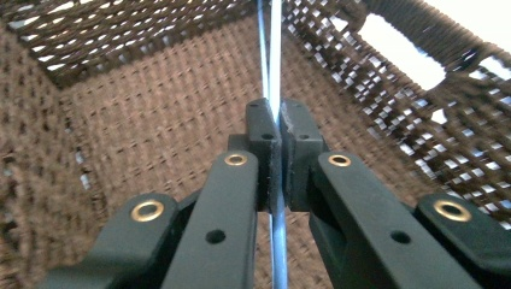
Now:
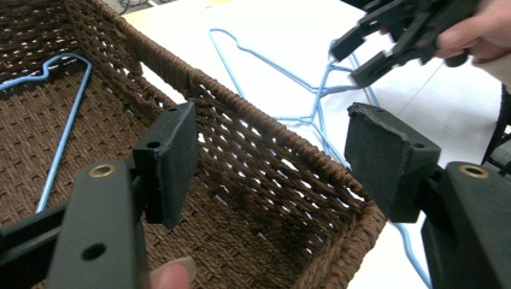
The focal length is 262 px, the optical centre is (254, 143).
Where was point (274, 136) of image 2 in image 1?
out of view
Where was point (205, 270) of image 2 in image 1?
hidden
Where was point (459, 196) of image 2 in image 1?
on the gripper
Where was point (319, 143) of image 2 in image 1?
out of view
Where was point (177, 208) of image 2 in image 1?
on the gripper
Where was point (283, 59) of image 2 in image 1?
[466, 24]
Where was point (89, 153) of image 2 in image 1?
hidden
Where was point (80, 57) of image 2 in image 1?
out of view
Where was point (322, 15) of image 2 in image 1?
out of view
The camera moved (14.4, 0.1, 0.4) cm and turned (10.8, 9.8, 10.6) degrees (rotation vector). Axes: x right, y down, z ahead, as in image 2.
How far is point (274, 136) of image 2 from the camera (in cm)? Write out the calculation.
In image 1: out of view, so can't triangulate
Depth ≈ 15.4 cm
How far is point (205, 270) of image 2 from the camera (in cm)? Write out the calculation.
In image 1: hidden, so can't triangulate
Depth ≈ 19.9 cm
